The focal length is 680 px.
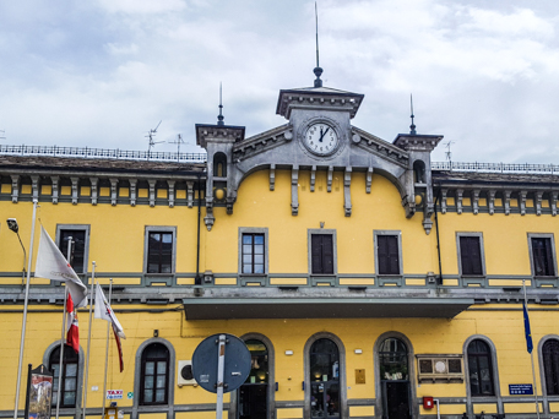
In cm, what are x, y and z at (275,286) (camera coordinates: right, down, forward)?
(-14, 272, 2426)

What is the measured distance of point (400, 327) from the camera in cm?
2442

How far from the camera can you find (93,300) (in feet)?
78.9

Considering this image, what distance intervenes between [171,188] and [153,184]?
619 mm

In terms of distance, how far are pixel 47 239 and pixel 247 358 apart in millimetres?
9107

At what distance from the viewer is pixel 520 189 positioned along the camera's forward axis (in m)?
26.0

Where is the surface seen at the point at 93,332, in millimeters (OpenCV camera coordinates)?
(-6235, 4150, 23434)

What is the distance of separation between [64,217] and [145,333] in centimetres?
500

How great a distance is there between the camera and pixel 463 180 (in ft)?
83.8

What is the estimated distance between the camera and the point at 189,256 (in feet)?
80.2

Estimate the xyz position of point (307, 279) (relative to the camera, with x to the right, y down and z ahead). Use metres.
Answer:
(1.00, 2.53, 24.47)

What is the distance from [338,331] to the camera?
954 inches

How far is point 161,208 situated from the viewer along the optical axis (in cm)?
2494

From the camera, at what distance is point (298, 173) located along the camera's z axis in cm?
2551

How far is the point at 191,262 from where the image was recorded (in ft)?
80.0

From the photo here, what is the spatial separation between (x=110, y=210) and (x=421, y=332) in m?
12.0

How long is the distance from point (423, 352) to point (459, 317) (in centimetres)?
191

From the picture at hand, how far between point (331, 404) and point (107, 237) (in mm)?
9808
